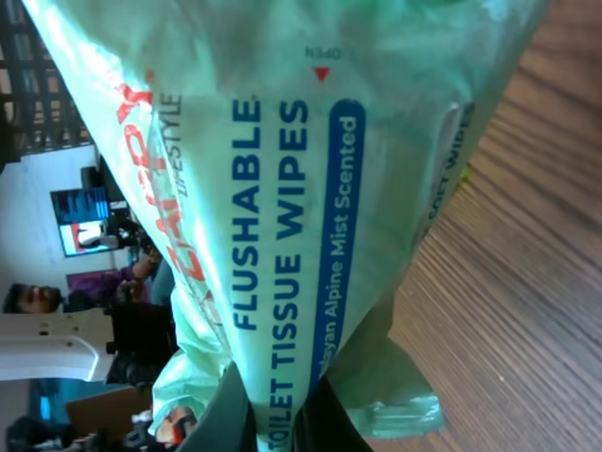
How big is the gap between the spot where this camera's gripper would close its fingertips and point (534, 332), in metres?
0.110

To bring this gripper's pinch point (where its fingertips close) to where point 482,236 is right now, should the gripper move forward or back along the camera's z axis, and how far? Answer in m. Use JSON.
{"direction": "forward", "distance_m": 0.076}

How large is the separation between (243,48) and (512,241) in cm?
13.6

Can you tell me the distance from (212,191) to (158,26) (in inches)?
1.05

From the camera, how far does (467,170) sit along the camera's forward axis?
17.4 cm

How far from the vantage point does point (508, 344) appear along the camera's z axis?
0.544ft

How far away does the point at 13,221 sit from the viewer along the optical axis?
3361 mm

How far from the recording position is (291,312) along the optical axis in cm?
6.8

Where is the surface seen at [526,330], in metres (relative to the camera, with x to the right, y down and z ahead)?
(0.084, 0.039, 0.158)

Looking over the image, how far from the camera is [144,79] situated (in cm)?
6.1

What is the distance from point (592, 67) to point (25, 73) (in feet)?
1.747

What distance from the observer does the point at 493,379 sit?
0.175 metres

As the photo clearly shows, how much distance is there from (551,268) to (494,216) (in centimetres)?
2.8

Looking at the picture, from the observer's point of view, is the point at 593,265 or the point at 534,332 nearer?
the point at 593,265

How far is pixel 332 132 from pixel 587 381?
136 millimetres

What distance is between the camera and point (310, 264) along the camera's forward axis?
67 millimetres

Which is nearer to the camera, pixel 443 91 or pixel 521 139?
pixel 443 91

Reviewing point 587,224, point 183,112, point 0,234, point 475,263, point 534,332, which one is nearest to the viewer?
point 183,112

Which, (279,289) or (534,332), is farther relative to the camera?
(534,332)

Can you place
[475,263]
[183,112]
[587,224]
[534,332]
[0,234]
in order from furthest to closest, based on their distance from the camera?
[0,234] → [475,263] → [534,332] → [587,224] → [183,112]

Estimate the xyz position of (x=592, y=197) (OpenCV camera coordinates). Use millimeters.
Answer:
(90, -9, 132)

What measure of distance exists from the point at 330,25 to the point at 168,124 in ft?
0.093

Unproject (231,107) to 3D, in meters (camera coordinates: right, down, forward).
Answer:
(-0.010, -0.017, 0.058)

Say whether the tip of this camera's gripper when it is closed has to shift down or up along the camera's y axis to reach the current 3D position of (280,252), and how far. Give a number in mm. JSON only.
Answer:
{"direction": "up", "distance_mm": 30}

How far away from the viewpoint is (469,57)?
0.214 ft

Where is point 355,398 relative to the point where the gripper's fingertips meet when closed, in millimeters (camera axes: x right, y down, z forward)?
(19, 6, 2)

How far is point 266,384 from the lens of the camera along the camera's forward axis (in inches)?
2.72
